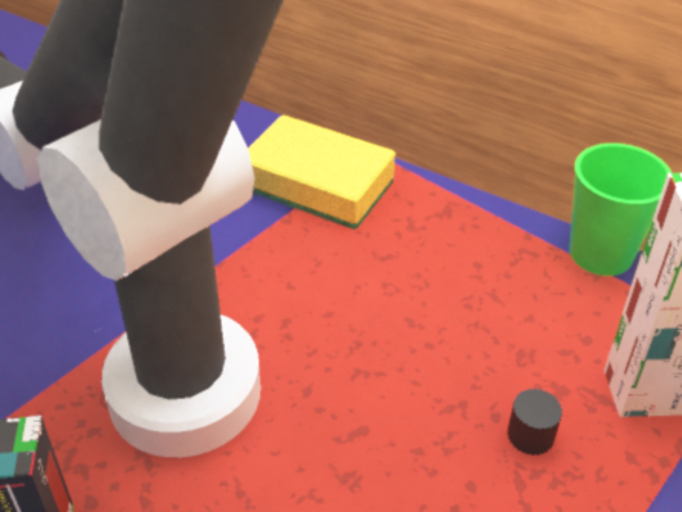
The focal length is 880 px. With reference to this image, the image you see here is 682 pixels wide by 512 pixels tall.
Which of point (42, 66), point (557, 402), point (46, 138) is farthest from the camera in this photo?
point (46, 138)

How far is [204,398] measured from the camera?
55.3 centimetres

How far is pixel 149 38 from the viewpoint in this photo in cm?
33.1

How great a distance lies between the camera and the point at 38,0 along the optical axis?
122.3 cm

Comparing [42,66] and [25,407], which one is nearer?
[42,66]

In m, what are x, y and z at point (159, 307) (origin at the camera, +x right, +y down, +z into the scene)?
(-0.101, 0.029, 0.494)

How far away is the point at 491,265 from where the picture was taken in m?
0.69

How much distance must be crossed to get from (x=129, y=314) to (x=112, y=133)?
0.461 ft

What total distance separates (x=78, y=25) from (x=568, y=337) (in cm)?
39.9

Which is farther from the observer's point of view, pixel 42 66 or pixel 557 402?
pixel 557 402

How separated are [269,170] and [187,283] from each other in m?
0.25

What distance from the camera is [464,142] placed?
0.97 m

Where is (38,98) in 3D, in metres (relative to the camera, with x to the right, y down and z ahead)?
(-0.190, -0.099, 0.552)

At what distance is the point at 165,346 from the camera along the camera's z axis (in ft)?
1.70

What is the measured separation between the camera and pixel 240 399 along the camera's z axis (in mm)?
556

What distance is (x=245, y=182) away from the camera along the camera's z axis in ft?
1.53

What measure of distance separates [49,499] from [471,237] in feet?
1.24
